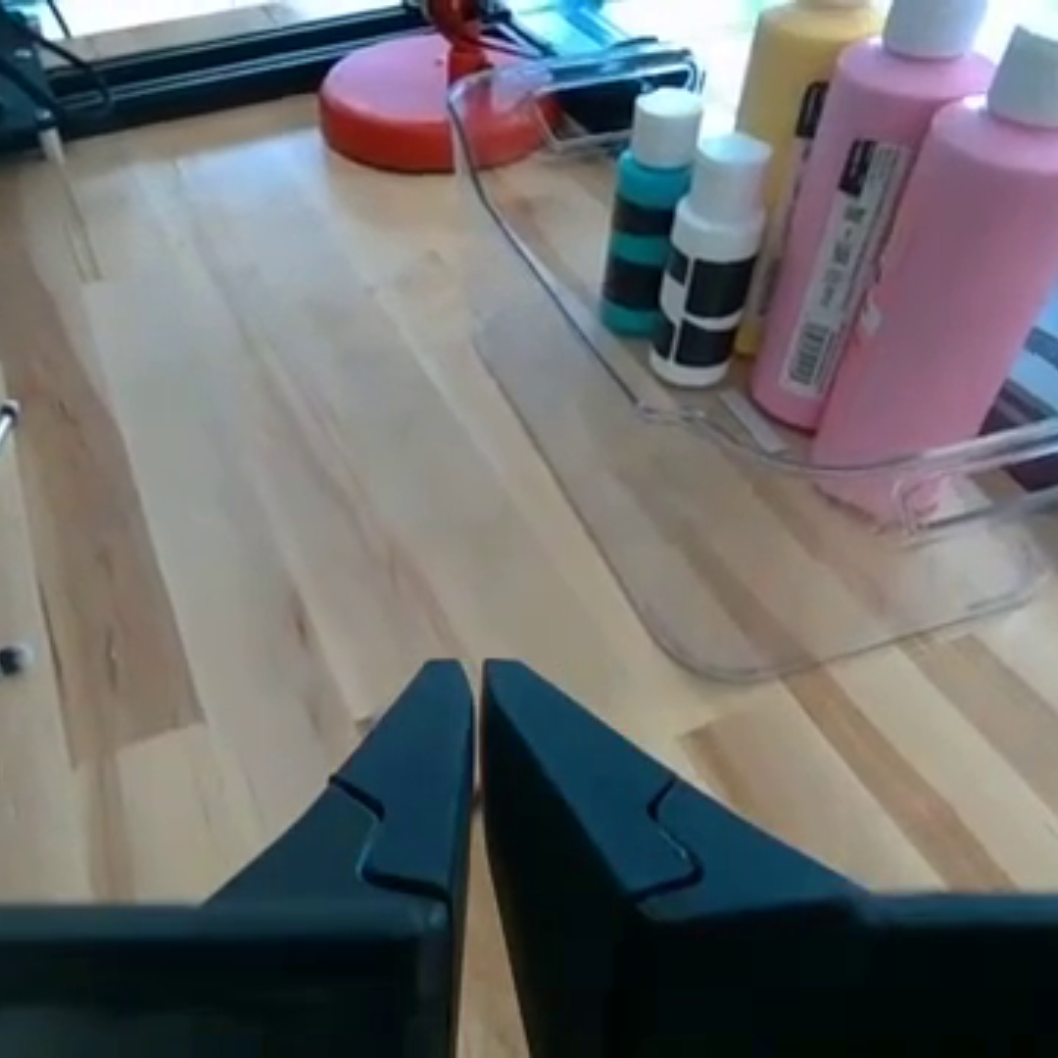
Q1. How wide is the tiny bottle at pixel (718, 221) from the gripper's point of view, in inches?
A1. 1.3 in

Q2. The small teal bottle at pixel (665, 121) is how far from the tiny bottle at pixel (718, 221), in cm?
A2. 4.7 cm

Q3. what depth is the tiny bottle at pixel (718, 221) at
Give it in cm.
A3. 36.1 cm

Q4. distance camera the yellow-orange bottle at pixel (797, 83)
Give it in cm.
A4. 34.0 cm

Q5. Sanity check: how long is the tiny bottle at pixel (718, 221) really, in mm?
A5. 103 mm

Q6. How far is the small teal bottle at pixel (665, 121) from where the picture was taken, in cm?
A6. 36.9 cm

